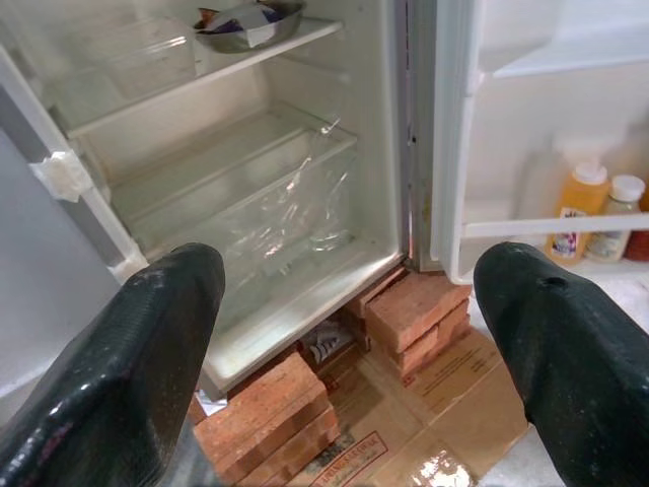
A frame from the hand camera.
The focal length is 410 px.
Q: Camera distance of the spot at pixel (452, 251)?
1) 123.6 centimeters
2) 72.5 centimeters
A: 2
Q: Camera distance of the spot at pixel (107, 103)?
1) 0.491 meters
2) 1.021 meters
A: 1
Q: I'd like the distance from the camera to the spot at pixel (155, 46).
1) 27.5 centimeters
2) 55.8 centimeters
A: 2
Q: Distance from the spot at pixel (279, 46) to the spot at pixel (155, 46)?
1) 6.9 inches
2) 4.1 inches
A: 1
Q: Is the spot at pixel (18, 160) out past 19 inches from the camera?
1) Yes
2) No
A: 2
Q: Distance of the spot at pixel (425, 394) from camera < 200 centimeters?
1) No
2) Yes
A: 2
